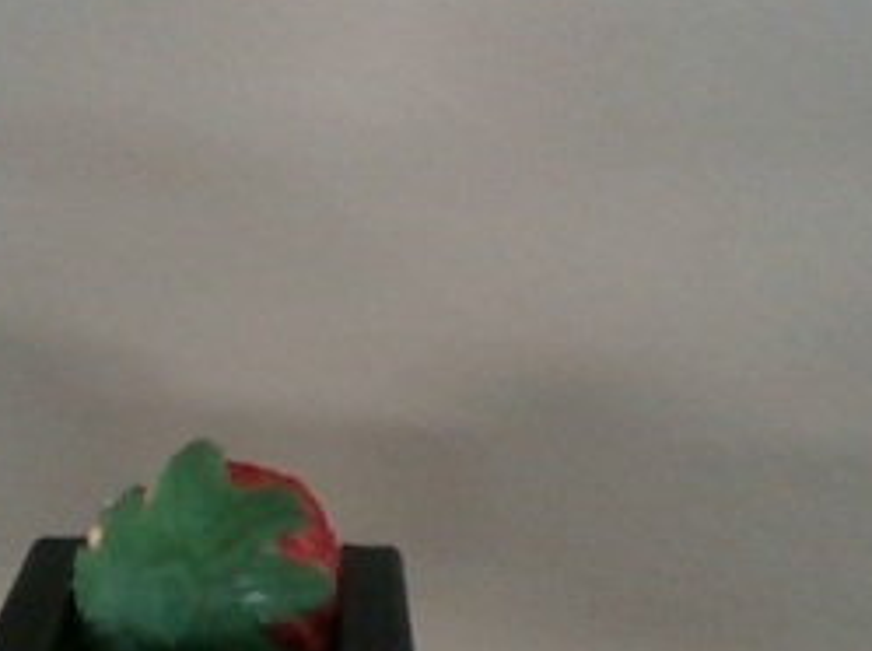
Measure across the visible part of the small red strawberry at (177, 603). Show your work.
Real size ≈ 2.6 cm
Edges: (78, 603), (337, 603)
Size in the image = 337 − 78 = 259 px
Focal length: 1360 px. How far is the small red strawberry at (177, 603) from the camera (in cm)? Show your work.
Depth = focal length × real size / size in the image = 1360 × 2.6 / 259 = 13.7 cm
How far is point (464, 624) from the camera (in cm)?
21.7
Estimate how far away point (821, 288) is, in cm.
20.1
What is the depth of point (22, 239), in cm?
20.9
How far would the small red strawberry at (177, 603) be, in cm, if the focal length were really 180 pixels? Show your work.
Depth = focal length × real size / size in the image = 180 × 2.6 / 259 = 1.8 cm
